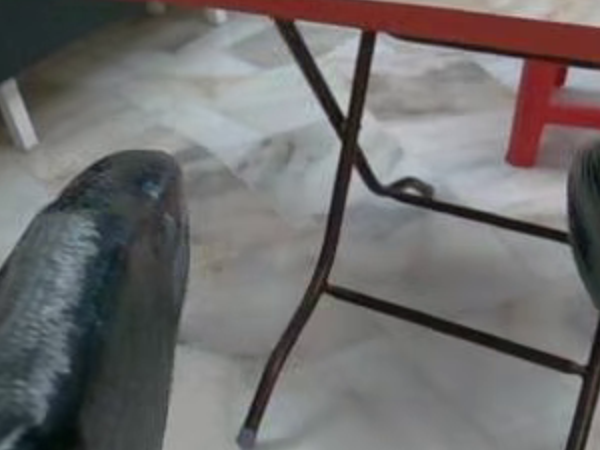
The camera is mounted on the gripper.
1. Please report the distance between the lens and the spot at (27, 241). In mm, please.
Its depth is about 69 mm.
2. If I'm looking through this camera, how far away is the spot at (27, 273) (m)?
Close to 0.065 m.
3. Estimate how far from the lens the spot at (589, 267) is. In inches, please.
That's 3.6 in.
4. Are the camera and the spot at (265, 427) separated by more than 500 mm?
yes
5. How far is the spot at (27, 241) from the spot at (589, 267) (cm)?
It's about 6.1 cm.
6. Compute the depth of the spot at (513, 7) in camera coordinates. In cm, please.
Estimated at 38.2 cm.
